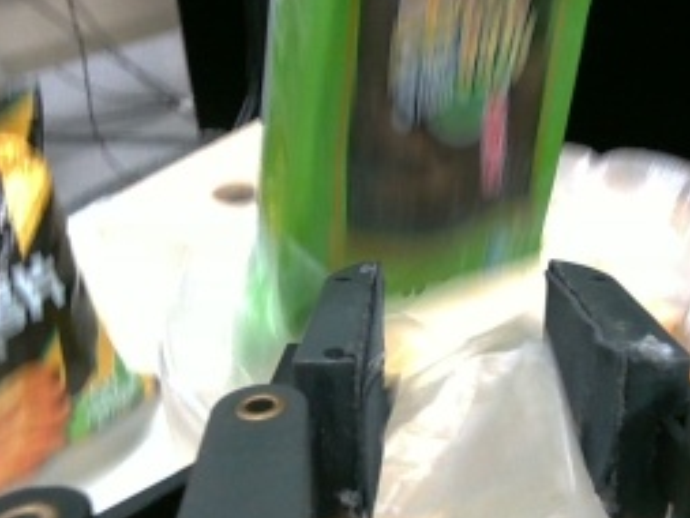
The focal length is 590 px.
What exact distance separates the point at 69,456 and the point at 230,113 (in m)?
1.360

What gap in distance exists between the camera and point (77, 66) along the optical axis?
5.434ft

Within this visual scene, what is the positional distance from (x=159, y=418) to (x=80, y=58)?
1.520 meters

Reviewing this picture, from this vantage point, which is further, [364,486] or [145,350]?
[145,350]

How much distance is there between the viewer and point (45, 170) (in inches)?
11.86

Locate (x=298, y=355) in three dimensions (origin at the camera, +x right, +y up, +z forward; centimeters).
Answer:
(-0.6, -1.2, 7.6)

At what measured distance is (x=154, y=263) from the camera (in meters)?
0.509

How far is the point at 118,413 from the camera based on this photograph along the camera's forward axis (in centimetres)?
36.1

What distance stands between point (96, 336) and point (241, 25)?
4.252ft

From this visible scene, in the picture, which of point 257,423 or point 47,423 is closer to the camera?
point 257,423

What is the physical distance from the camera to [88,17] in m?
1.615

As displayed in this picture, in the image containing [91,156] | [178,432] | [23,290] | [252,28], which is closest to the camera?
[23,290]

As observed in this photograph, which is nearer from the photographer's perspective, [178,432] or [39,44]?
[178,432]

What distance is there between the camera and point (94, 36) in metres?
1.651

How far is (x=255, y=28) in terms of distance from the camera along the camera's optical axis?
1461 mm

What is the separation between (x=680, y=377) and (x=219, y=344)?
391mm

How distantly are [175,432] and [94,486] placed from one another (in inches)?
2.03

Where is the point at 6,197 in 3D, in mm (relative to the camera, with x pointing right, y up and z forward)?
(-155, 28, 295)

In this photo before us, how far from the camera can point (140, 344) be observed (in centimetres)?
43.7

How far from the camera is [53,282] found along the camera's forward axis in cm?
30.5

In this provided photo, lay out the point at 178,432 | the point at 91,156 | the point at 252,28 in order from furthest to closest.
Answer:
1. the point at 91,156
2. the point at 252,28
3. the point at 178,432

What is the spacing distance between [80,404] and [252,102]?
4.330 ft

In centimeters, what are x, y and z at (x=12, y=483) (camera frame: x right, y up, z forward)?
(-17.1, -11.7, 32.7)
